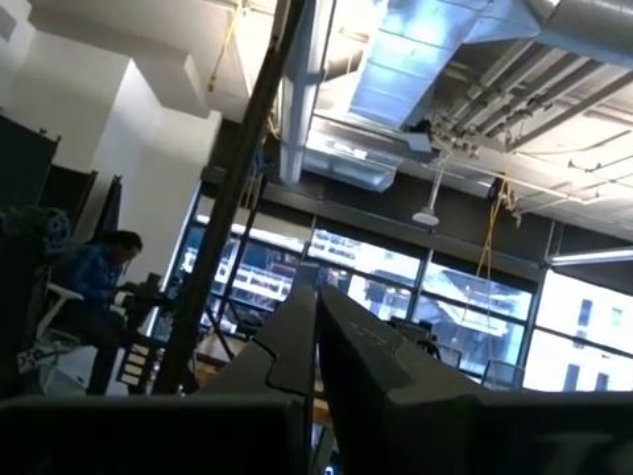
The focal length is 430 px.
**Question:** In this picture, how far from the camera is the spot at (176, 87) (meters)?
**Answer:** 4.29

**Question:** Work out how far the spot at (211, 96) is from the camera's viewpoint. (Unit: meters)
**Answer:** 4.41

**Question:** How far apart are the spot at (416, 131) and the spot at (521, 74) in real space, point to point (meters)?
**Answer:** 0.75

**Question:** Tell me how far into the scene the spot at (416, 131) sits, measured from the camera. (Unit: meters)
**Answer:** 3.24

**Question:** Estimate depth: the spot at (331, 205). (Unit: meters)
**Answer:** 4.82

**Question:** the spot at (615, 98) vs the spot at (422, 281), which is further away
**Answer:** spot at (422, 281)

**Question:** Distance, the spot at (176, 87) to the spot at (422, 281) (meters)?
**Answer:** 3.29

**Question:** Now find how far the spot at (331, 205) is from the spot at (211, 96). (Unit: meters)
**Answer:** 1.72

